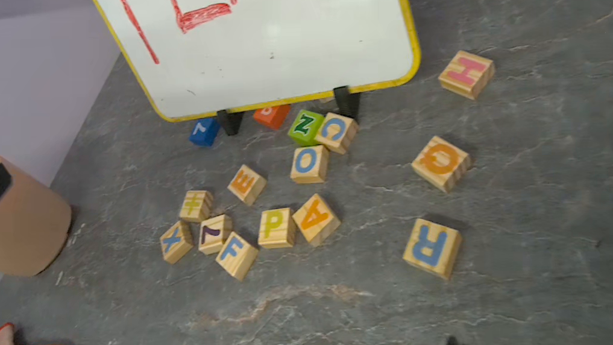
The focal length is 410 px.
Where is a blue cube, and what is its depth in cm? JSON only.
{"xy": [204, 133], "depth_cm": 47.9}
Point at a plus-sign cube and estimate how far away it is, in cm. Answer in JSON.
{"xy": [465, 78], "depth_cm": 32.6}
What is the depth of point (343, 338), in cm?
29.6
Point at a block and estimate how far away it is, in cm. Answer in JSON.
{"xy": [433, 244], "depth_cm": 27.8}
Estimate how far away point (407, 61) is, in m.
0.34
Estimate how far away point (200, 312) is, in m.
0.38
